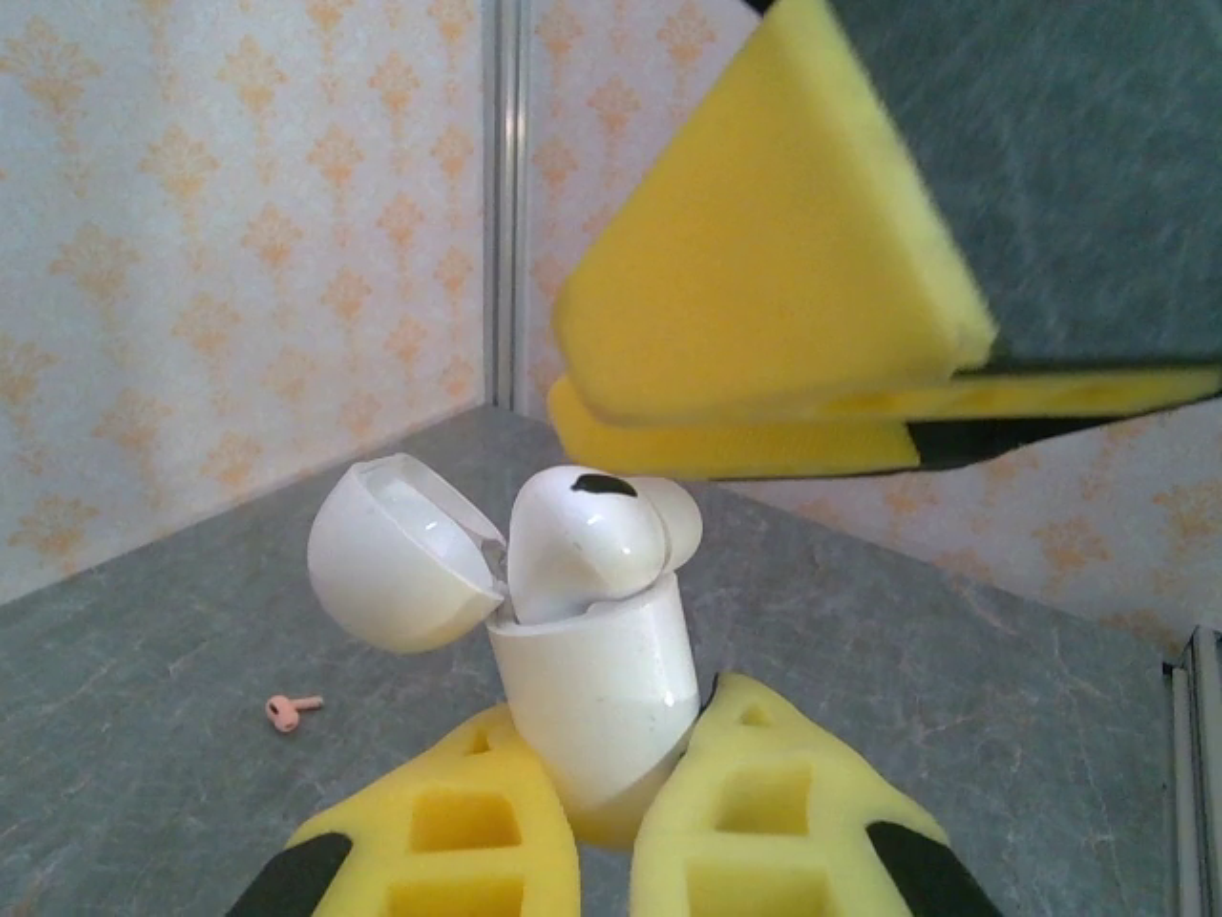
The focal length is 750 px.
Prompt: Quick one: is the lid at column 401, row 554 under 0.04 metres wide?
[A] Yes [B] No
Response: A

Prompt: Of the two, the pink earbud at column 281, row 711 and the lid at column 401, row 554, which one is farther back?
[A] the lid [B] the pink earbud
Response: B

Prompt: 0.03 metres: is the white earbud at column 596, row 535 wider than that?
[A] No [B] Yes
Response: A

